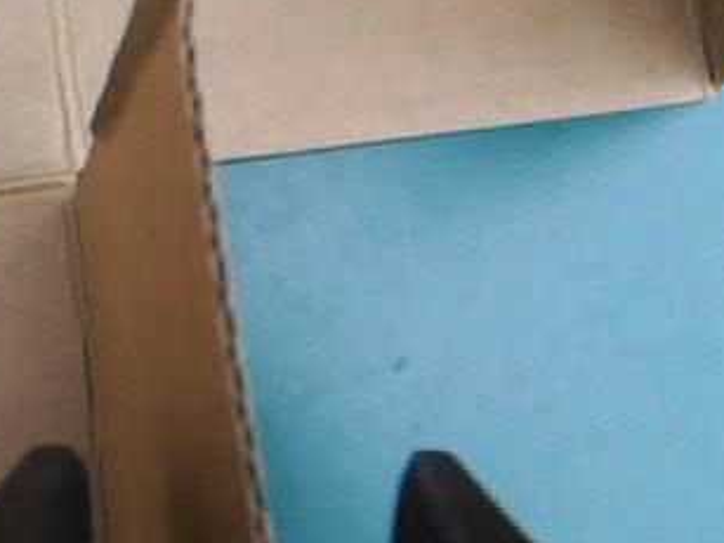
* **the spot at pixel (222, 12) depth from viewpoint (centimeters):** 18
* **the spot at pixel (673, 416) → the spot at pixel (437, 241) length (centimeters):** 5
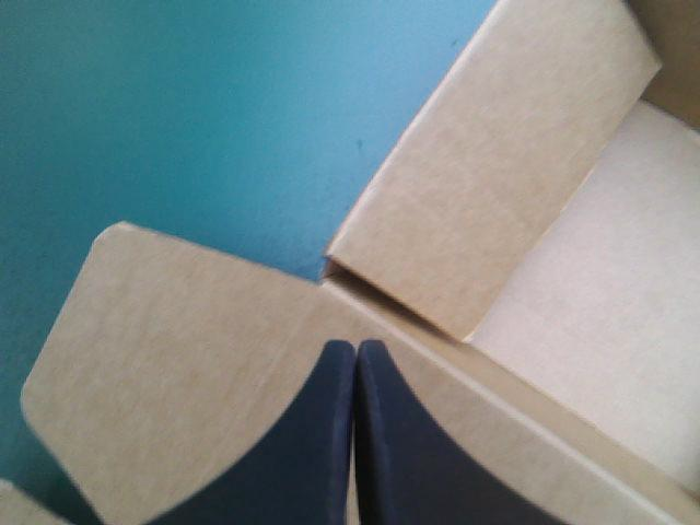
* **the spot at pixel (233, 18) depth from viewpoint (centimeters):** 34
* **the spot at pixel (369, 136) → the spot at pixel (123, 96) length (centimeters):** 16
